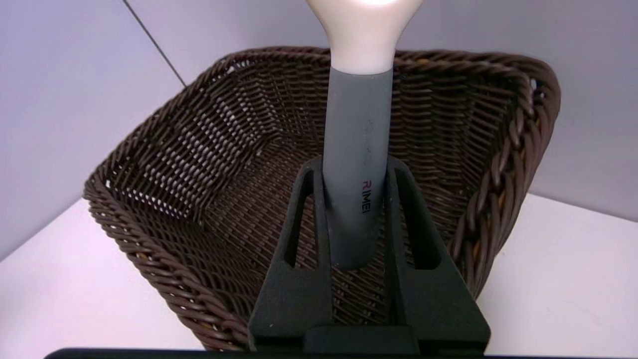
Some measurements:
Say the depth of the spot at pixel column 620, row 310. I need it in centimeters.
17.1 centimeters
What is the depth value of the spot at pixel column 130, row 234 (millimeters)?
192 millimeters
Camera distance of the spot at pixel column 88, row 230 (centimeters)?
40.0 centimeters
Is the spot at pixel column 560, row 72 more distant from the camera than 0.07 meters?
Yes
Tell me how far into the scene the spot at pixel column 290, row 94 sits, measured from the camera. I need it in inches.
12.0 inches
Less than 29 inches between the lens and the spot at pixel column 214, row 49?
Yes
